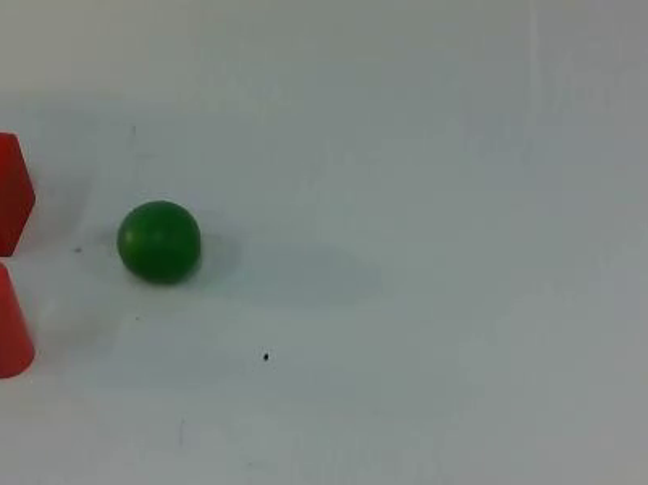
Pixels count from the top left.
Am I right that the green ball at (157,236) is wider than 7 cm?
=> No.
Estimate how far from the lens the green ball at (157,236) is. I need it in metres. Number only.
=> 0.499
